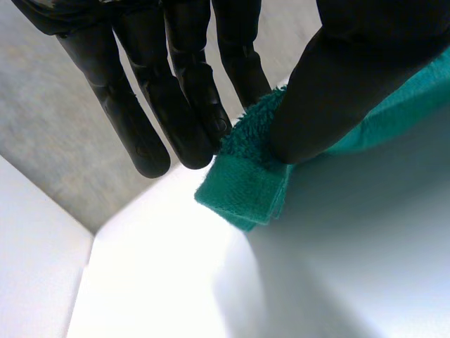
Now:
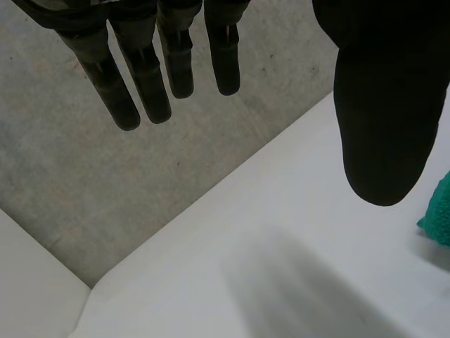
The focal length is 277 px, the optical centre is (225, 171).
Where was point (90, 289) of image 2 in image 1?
[93, 234]
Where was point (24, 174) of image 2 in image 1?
[25, 125]
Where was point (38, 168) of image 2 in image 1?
[38, 119]
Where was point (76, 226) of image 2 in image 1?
[78, 177]
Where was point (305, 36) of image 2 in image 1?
[295, 0]
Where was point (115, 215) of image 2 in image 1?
[115, 166]
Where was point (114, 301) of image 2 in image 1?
[124, 238]
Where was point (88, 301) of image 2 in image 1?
[93, 243]
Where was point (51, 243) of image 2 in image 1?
[54, 193]
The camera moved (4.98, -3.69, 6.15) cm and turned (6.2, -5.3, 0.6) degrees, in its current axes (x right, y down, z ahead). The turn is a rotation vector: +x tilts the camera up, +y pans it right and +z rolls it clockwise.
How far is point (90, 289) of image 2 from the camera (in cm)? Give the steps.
Same point in image 1: (93, 234)
Lens distortion: small
Corrected for the turn = (93, 234) rotated by (-6.2, 5.3, -0.6) degrees = (121, 265)
Disparity in x = 121 - 90 = 31 px
Pixels from centre = 121 - 225 = -104 px
Depth = (focal length * move right - pixels from centre * move ahead) / disparity = (277 * 4.98 - (-104) * 6.15) / 31 = (1379.46 - (-639.6)) / 31 = 2019.06 / 31 = 65.1 cm
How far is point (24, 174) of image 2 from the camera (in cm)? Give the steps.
Same point in image 1: (25, 125)
Lens distortion: small
Corrected for the turn = (25, 125) rotated by (-6.2, 5.3, -0.6) degrees = (63, 159)
Disparity in x = 63 - 24 = 39 px
Pixels from centre = 63 - 225 = -162 px
Depth = (focal length * move right - pixels from centre * move ahead) / disparity = (277 * 4.98 - (-162) * 6.15) / 39 = (1379.46 - (-996.3)) / 39 = 2375.76 / 39 = 60.9 cm
